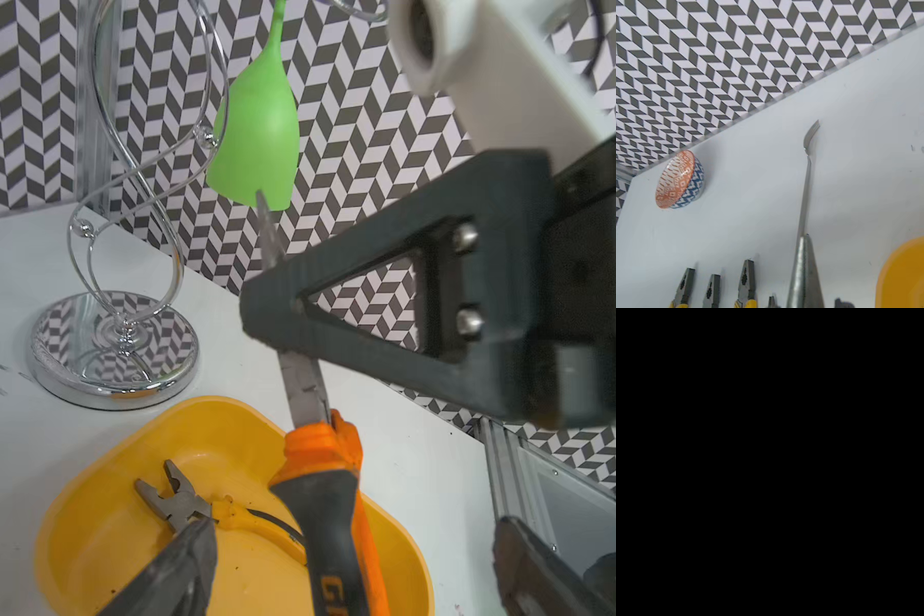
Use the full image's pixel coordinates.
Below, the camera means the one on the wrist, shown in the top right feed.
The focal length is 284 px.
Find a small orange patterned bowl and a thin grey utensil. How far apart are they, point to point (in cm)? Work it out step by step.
Small orange patterned bowl: pixel (680, 185), depth ≈ 58.1 cm
Thin grey utensil: pixel (807, 185), depth ≈ 42.2 cm
Gap in the image plane ≈ 25.0 cm
Depth gap = 58.1 − 42.2 = 15.9 cm
Total distance = √(gap in the image plane² + depth gap²) = √(25.0² + 15.9²) = 29.6 cm
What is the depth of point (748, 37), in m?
0.48
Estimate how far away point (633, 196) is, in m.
0.75
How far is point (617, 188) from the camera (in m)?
0.80
